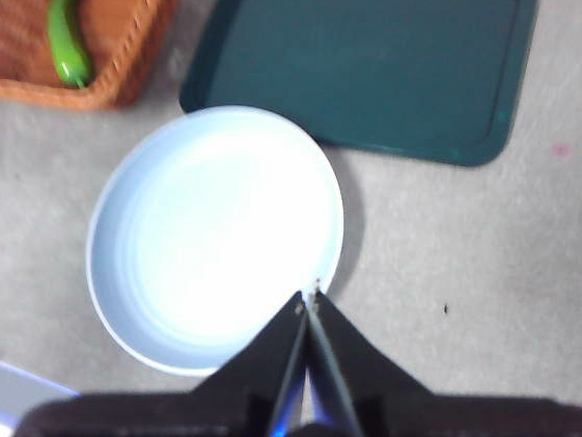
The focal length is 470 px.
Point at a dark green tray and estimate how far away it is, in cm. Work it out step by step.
Pixel: (367, 58)
Edge pixels: (206, 25), (523, 76)
Size in the image = √((523 - 206)² + (76 - 25)²) = 321 px
Actual size ≈ 26.9 cm
Depth = focal length × actual size / size in the image = 470 × 26.9 / 321 = 39.4 cm
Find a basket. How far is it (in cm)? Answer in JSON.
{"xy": [122, 74], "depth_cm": 37.0}
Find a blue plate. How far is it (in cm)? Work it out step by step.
Pixel: (108, 223)
Edge pixels: (97, 313), (322, 152)
Size in the image = √((322 - 97)² + (313 - 152)²) = 277 px
Actual size ≈ 19.9 cm
Depth = focal length × actual size / size in the image = 470 × 19.9 / 277 = 33.8 cm
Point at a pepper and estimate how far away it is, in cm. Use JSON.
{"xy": [65, 27], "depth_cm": 43.0}
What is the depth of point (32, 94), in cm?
36.7
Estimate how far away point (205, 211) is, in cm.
37.2
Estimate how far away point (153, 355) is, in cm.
32.7
